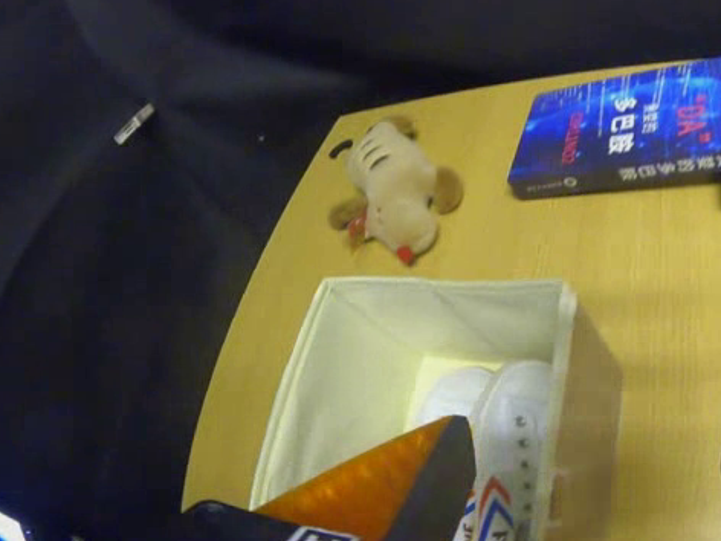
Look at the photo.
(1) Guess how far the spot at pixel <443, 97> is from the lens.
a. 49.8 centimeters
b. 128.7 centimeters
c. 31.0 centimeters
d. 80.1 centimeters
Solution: d
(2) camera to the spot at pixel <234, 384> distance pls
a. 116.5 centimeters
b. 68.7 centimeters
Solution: b
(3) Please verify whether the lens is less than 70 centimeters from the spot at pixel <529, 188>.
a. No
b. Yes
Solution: b
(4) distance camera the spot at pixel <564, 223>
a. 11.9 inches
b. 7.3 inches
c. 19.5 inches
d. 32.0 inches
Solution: c
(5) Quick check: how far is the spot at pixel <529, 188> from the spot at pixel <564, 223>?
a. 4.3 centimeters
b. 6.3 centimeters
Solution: b
